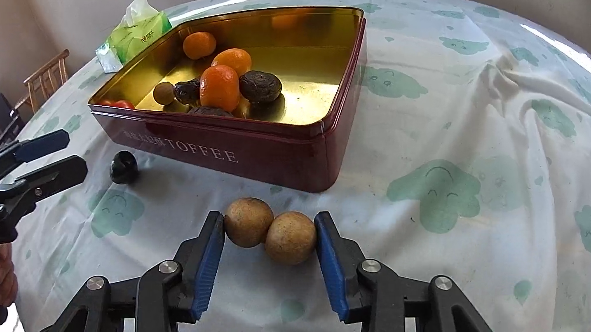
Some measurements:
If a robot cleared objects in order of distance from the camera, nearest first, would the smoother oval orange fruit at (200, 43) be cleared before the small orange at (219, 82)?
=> no
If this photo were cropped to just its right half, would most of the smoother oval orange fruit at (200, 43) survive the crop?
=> no
